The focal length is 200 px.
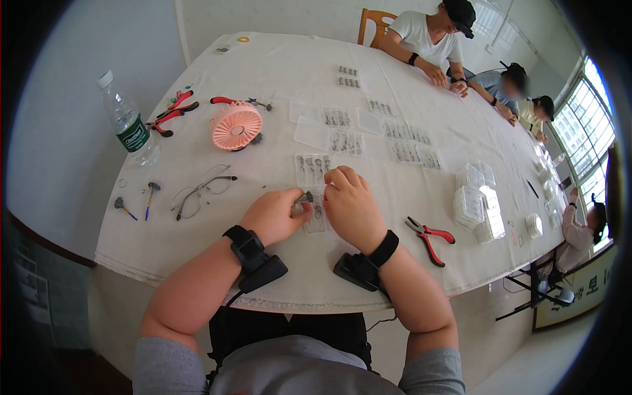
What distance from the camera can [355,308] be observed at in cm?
26.7

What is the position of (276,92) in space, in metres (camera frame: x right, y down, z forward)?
(-0.097, -0.258, 0.465)

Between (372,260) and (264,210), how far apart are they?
15.3 cm

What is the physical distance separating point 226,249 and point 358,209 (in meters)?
0.18

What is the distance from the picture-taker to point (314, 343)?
1.186 ft

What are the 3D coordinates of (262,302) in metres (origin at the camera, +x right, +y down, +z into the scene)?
(-0.074, 0.156, 0.254)

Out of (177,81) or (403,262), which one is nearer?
(403,262)

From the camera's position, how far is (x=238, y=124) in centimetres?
29.5

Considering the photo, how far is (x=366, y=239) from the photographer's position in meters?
0.25

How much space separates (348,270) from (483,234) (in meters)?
0.35

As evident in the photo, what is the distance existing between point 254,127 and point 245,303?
282 mm

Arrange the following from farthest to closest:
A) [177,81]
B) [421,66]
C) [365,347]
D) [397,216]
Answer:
[421,66], [177,81], [365,347], [397,216]

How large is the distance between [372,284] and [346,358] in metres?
0.26

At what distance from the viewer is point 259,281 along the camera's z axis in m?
0.25

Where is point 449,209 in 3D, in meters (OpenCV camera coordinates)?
(0.298, 0.036, 0.372)

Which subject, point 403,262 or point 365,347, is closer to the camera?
point 403,262

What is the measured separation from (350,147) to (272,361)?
43.1 centimetres

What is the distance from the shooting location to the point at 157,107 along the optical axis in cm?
39.1

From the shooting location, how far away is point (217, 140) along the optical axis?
0.29 m

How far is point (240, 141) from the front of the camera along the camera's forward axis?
0.33 m

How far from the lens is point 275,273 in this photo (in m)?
0.26

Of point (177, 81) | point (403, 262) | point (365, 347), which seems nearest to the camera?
point (403, 262)
